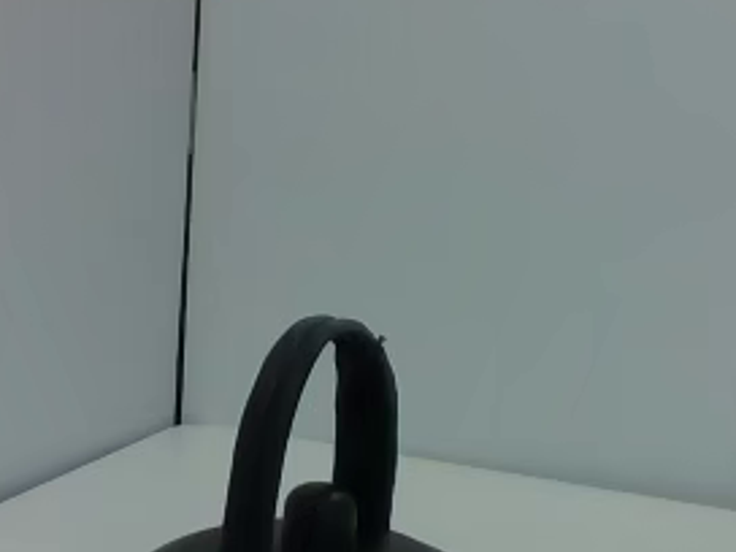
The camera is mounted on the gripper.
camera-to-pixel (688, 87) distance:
84.6 centimetres
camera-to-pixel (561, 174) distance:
87.2 centimetres
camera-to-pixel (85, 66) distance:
81.8 centimetres
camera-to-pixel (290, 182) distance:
92.3 centimetres
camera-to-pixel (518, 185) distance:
88.0 centimetres
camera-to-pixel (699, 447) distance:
86.7 centimetres
